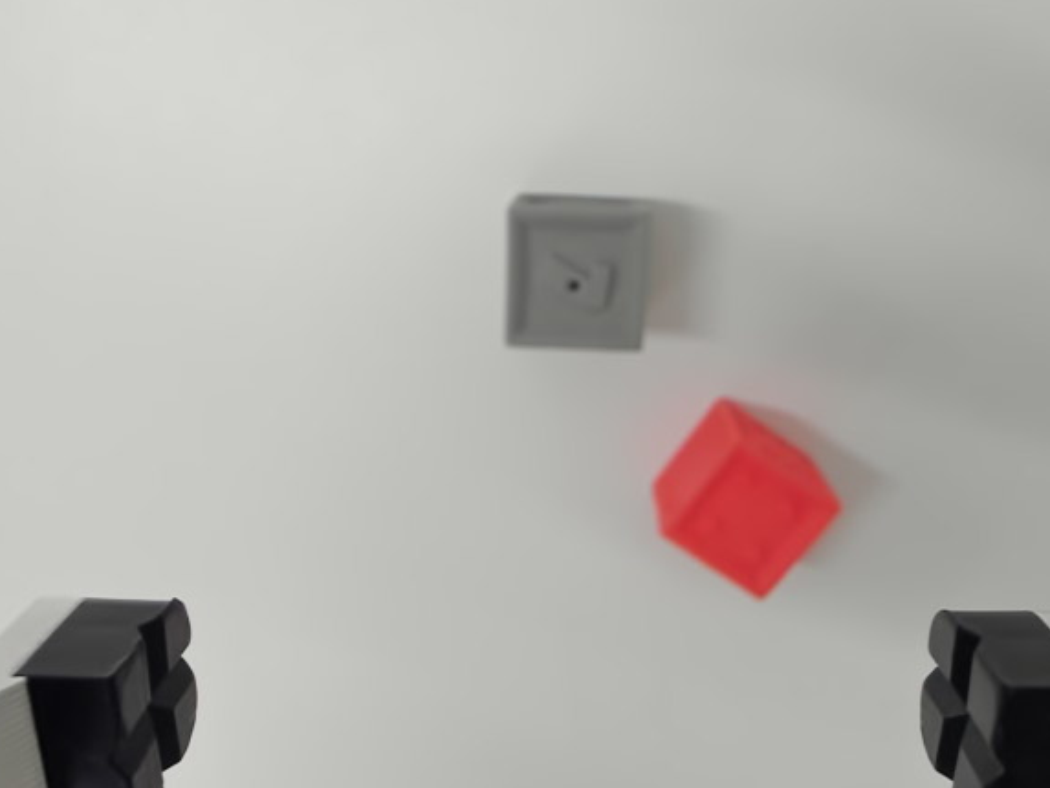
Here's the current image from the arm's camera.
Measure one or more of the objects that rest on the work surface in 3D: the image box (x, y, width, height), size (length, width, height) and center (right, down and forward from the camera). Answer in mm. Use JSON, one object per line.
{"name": "red cube", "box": [654, 399, 187, 198], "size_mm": [59, 56, 56], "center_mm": [94, 41, 403]}

